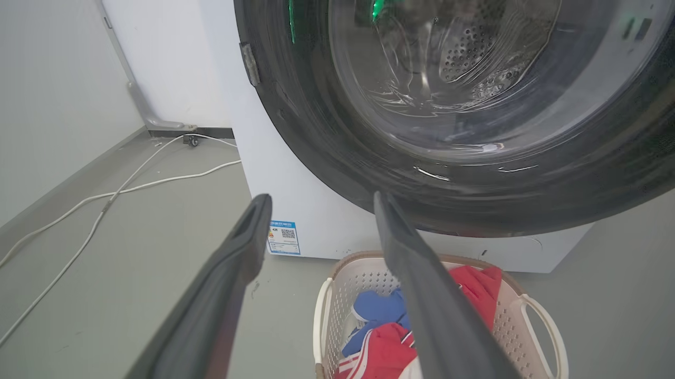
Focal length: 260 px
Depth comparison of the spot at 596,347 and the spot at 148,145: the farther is the spot at 148,145.
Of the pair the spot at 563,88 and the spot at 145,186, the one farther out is the spot at 145,186.
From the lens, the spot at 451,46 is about 33 cm away.
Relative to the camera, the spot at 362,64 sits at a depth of 34 cm.
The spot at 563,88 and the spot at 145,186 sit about 109 cm from each other.
